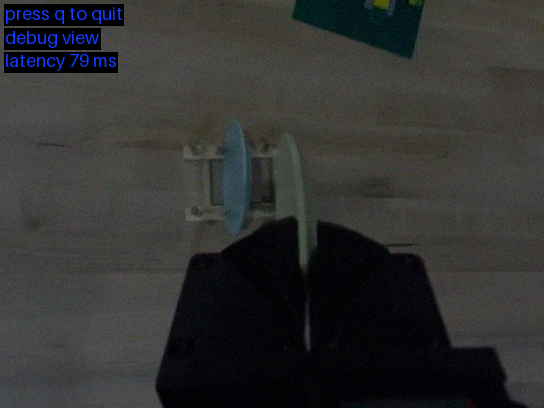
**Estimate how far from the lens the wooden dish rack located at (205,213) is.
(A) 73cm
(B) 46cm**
B

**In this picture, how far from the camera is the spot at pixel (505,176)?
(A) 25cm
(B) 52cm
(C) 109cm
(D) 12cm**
B

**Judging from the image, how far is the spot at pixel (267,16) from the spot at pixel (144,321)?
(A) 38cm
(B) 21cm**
A

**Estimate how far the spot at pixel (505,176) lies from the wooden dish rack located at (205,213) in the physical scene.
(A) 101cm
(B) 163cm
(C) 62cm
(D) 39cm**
D

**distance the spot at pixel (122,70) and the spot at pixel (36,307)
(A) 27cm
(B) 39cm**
A

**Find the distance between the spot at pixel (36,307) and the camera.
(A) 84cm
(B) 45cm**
B

